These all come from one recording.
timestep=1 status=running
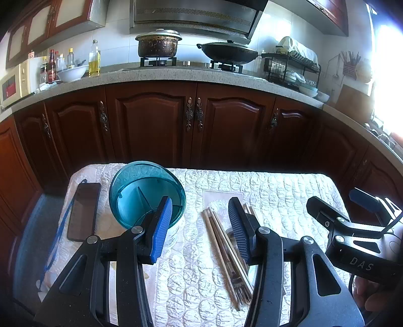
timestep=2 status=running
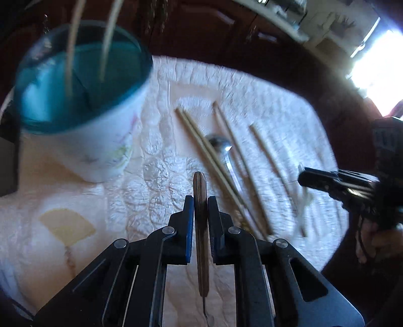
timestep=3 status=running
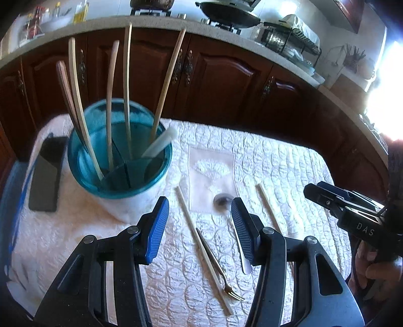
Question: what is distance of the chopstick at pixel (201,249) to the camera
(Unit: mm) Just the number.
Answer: 204

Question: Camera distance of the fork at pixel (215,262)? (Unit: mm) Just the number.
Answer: 196

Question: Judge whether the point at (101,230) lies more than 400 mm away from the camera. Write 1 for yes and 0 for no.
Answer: 0

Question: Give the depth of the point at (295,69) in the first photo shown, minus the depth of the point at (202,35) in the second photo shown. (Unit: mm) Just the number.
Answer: 527

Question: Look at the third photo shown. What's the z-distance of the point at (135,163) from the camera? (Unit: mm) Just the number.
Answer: 170

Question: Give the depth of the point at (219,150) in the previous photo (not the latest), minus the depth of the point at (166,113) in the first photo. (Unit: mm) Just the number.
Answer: -389

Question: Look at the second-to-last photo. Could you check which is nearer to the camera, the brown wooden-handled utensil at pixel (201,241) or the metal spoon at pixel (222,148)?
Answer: brown wooden-handled utensil

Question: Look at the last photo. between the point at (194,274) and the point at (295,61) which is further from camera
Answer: point at (295,61)

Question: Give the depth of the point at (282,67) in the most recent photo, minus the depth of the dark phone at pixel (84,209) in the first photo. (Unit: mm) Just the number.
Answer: 275

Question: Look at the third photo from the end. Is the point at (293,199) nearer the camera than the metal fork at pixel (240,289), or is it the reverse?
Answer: metal fork at pixel (240,289)

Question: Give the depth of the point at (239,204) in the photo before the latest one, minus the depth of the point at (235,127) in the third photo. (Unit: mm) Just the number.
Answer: -606

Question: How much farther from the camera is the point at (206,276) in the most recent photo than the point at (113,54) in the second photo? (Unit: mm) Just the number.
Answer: 74

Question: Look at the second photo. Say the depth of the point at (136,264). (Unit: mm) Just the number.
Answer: 62

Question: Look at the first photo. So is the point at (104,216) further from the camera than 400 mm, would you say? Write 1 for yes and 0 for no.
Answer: 0

